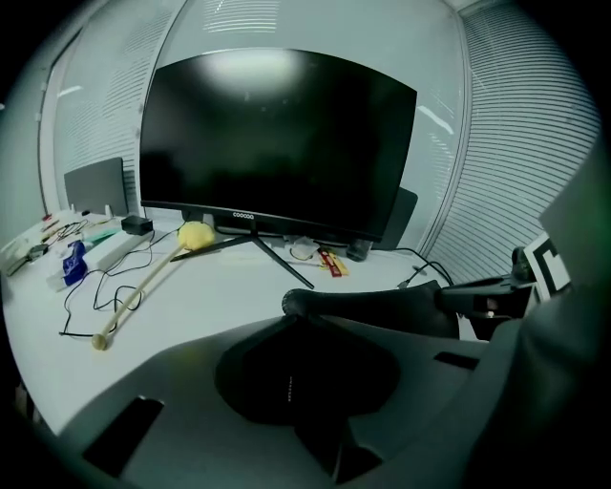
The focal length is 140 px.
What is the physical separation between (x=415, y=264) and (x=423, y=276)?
8.7cm

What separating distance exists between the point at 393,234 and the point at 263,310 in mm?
513

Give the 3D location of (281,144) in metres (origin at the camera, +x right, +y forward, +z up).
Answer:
(-0.040, 0.222, 0.178)

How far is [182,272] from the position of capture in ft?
0.791

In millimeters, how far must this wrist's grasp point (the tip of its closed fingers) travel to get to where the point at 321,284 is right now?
205

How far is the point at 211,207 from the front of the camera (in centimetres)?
26.2

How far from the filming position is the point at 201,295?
0.213m

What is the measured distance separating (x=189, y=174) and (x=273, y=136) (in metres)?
0.186

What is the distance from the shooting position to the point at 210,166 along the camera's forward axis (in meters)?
0.229

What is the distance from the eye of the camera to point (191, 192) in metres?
0.246

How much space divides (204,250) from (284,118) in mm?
324

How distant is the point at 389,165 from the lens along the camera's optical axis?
0.240 meters

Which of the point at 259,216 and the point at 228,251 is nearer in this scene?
the point at 259,216

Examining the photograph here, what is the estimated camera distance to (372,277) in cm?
37.1

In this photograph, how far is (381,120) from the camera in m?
0.202

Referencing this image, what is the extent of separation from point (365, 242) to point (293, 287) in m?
0.250

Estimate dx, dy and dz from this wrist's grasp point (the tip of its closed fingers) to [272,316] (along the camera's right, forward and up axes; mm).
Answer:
(-58, 108, -63)

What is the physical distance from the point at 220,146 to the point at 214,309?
0.952 feet

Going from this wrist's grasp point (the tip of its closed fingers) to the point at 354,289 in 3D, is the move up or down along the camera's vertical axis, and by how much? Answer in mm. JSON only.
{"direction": "down", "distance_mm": 50}

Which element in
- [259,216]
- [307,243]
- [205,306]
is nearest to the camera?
[205,306]

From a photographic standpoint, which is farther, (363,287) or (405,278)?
(405,278)

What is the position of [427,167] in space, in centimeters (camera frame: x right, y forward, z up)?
(49.2, 42.5, 31.0)

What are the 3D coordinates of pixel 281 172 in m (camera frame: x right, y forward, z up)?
(-0.041, 0.243, 0.133)

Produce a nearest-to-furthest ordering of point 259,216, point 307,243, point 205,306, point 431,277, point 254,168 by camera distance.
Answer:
point 205,306 → point 254,168 → point 259,216 → point 307,243 → point 431,277

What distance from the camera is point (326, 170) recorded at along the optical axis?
9.63 inches

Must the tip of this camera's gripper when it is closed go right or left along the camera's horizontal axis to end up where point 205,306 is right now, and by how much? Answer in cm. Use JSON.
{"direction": "left", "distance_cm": 16.9}
